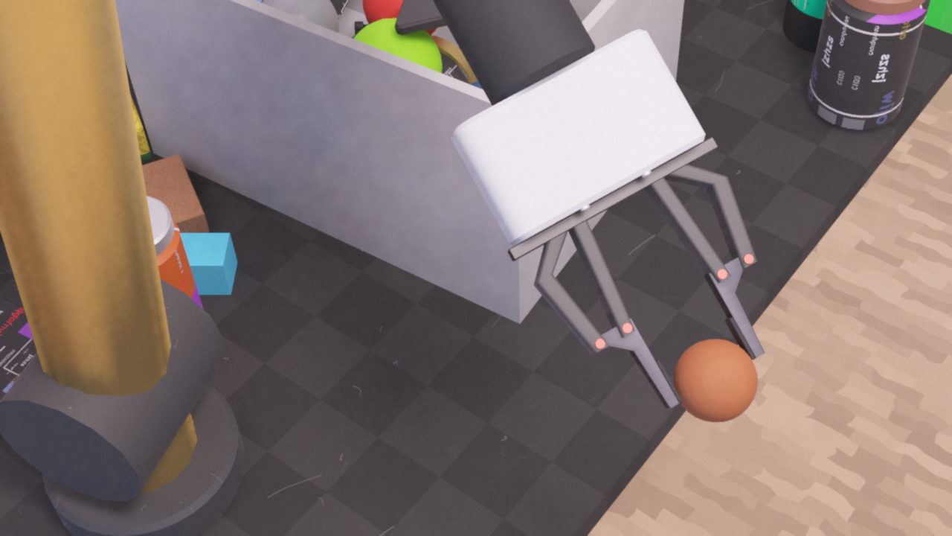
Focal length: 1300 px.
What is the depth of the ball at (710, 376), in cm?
61.1
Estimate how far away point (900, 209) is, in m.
2.24
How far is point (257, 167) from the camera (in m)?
1.08
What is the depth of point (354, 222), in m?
1.05
